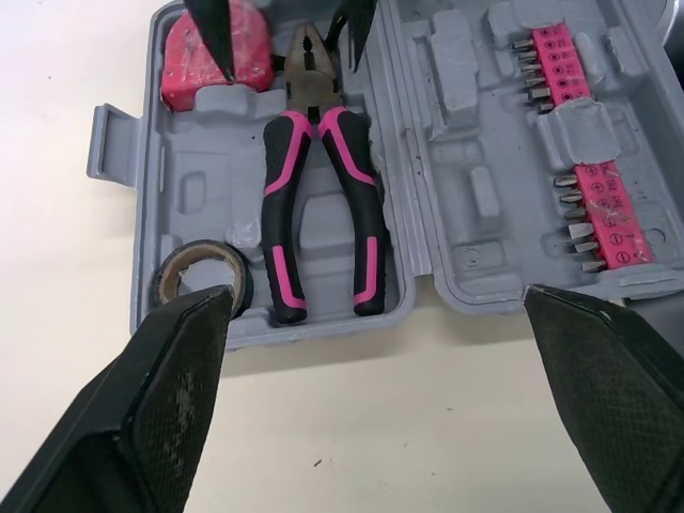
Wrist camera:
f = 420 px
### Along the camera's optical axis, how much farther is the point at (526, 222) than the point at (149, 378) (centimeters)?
12.3

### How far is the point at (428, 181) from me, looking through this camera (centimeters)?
18.2

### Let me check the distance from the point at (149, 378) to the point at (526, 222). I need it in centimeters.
16.7

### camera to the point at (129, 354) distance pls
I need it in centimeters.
6.5

